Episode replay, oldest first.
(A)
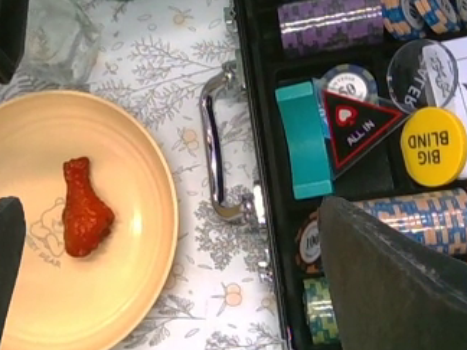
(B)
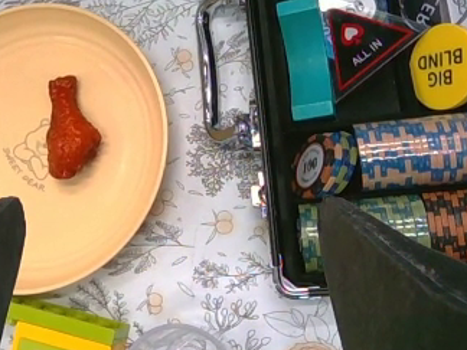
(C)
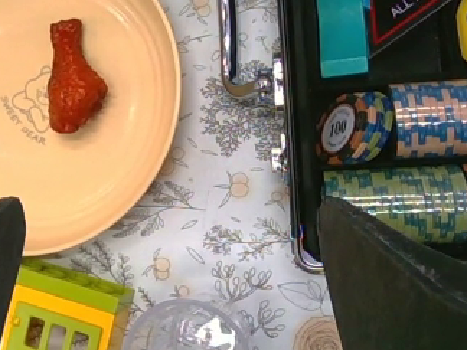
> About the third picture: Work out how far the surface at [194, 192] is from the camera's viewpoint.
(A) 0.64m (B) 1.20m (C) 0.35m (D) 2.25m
C
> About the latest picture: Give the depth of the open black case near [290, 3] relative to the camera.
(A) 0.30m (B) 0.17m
A
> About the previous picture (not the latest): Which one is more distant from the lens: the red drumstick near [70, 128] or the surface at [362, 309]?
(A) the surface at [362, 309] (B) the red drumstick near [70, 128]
B
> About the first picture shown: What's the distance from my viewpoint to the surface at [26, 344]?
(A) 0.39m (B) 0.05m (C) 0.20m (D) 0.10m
A
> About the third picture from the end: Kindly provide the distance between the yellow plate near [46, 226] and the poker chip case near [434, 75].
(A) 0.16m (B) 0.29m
B
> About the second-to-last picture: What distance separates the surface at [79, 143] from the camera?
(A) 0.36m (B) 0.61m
A
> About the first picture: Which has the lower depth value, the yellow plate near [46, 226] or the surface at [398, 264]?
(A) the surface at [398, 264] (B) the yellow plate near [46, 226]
A
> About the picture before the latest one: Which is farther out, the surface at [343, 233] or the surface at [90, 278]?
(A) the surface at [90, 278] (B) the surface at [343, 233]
A
